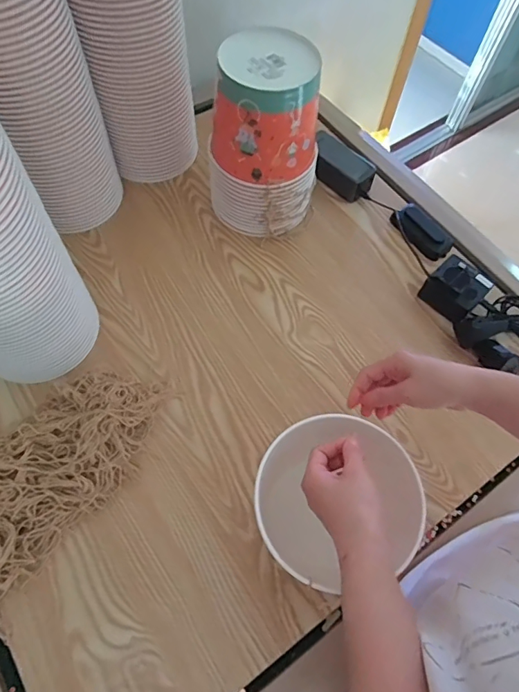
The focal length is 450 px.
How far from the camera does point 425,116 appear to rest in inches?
97.45

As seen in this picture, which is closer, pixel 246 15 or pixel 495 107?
pixel 246 15

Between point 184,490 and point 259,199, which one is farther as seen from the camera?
point 259,199

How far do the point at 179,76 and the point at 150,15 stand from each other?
101mm

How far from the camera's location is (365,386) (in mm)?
495

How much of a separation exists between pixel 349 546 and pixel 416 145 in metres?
1.938

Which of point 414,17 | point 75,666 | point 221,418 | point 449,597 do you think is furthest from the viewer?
point 414,17

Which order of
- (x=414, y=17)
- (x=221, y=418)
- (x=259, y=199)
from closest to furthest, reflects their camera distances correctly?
(x=221, y=418)
(x=259, y=199)
(x=414, y=17)

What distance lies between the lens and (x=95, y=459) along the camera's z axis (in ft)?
1.714

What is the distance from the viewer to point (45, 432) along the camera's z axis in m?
0.542

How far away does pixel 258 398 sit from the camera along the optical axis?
24.22 inches

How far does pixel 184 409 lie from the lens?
0.603 metres

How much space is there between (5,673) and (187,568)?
20.9cm

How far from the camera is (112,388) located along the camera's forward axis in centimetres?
56.5

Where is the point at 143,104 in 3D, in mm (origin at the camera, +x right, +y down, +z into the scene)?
(-175, -366, 683)

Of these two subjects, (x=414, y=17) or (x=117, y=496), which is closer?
(x=117, y=496)

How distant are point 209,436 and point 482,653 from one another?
376 millimetres

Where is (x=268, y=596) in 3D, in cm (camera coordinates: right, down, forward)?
(1.0, 28.5, 51.4)

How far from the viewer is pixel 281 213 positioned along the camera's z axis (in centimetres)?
68.2

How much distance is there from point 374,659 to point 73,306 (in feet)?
1.639

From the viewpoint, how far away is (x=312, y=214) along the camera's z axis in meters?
0.760

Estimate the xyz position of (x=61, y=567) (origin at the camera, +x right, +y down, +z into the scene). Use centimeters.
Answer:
(-22.5, 25.1, 51.2)

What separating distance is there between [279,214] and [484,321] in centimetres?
33.3
